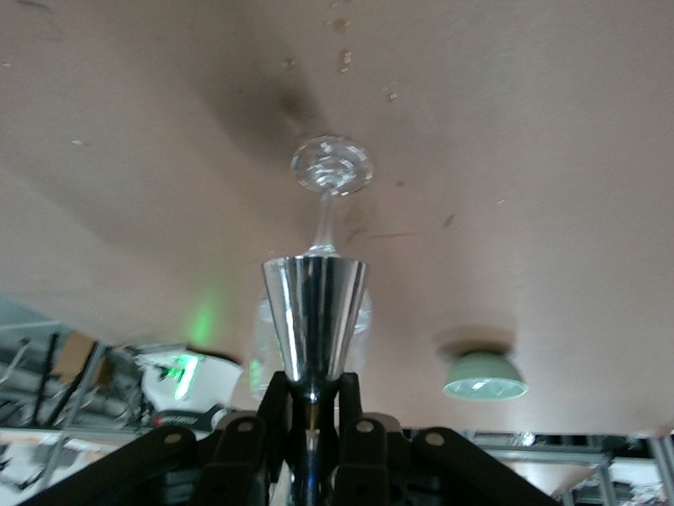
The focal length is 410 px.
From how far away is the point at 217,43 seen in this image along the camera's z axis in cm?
26.6

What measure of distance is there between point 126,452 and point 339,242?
0.357 metres

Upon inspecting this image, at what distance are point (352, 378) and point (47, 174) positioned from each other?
39.5 cm

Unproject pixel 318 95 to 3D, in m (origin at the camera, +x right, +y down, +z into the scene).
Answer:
(-0.016, -0.116, 0.293)

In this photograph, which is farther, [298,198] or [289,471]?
[298,198]

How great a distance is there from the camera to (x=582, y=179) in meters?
0.338

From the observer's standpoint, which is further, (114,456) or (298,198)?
(298,198)

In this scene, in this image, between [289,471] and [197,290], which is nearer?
[289,471]

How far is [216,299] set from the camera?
0.607m

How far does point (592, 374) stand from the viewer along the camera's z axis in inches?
29.50

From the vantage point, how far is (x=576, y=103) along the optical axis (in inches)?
11.01

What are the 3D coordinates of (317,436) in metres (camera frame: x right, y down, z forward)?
(-0.008, 0.060, 0.136)

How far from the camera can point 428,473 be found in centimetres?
10.4

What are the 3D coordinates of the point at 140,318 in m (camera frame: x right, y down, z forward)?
(-0.345, 0.106, 0.701)

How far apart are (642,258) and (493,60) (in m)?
0.306

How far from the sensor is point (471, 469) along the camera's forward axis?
97mm

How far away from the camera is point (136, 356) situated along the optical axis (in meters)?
0.858

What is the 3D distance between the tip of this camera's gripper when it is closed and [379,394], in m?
0.888

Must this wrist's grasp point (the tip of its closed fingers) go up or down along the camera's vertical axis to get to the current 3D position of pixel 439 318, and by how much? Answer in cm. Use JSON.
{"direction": "down", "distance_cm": 2.8}

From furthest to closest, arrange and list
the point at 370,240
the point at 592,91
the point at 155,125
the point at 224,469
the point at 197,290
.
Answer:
the point at 197,290 > the point at 370,240 > the point at 155,125 > the point at 592,91 > the point at 224,469

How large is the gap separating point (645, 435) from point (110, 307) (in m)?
1.396

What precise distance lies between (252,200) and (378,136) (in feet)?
0.483

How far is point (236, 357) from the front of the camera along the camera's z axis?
848 mm

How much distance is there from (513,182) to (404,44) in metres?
0.159

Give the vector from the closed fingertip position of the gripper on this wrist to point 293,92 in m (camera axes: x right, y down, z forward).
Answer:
(-0.023, -0.181, 0.128)

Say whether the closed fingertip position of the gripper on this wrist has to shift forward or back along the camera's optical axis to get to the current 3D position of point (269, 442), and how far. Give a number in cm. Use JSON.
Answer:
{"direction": "back", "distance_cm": 4.4}

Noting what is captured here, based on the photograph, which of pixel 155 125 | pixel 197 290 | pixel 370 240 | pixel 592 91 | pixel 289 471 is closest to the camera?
pixel 289 471
